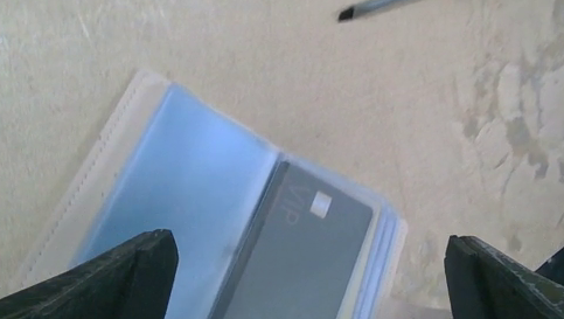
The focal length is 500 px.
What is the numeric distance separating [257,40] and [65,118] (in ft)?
0.316

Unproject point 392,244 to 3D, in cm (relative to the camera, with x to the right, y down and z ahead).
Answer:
(5.9, 4.5, 26.0)

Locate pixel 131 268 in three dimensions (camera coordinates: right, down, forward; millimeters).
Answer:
(-34, 25, 119)

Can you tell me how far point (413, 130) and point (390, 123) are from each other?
0.017m

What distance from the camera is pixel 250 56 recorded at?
25.1cm

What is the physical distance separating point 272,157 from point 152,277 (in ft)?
0.381

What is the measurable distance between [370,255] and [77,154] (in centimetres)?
13.9

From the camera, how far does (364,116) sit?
0.275 metres

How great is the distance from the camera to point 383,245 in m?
0.252

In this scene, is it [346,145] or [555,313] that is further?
[346,145]

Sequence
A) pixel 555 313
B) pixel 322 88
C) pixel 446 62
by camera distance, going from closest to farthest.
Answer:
pixel 555 313, pixel 322 88, pixel 446 62

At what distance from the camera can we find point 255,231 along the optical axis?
8.79 inches

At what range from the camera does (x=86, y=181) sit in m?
0.210

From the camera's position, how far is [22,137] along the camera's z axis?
0.203 metres

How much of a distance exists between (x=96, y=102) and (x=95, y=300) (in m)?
0.132

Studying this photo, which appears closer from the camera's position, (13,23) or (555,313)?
(555,313)

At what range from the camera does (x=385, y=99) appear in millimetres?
284

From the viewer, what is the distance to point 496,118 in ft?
1.058

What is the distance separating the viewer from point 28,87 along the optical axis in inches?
8.15

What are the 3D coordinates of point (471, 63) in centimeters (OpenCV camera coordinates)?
(12.5, -6.3, 32.0)

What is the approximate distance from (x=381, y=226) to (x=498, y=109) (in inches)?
5.46

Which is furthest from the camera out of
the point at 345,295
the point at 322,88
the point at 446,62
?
the point at 446,62

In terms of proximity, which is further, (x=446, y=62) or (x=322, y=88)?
(x=446, y=62)
